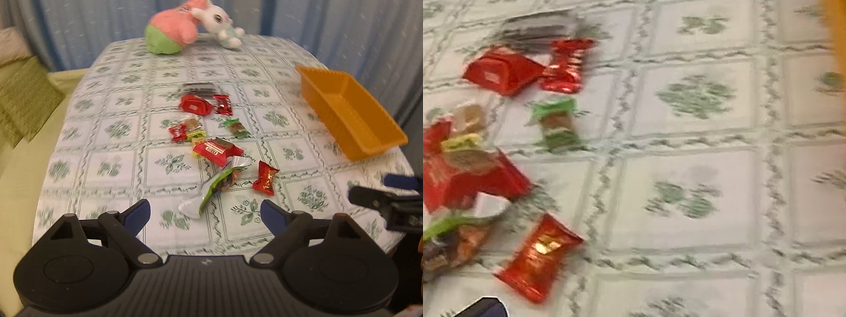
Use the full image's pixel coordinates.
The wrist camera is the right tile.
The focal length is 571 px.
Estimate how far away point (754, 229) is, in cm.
29.3
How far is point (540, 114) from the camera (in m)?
0.368
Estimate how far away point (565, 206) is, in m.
0.327
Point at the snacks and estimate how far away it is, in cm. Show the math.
Location: (540, 268)
Endpoints: (515, 293), (567, 227)
Span in the image = √((567 - 515)² + (293 - 227)²) = 84 px
Actual span ≈ 4.4 cm
Depth = focal length · actual span / span in the image = 571 · 4.4 / 84 = 29.9 cm
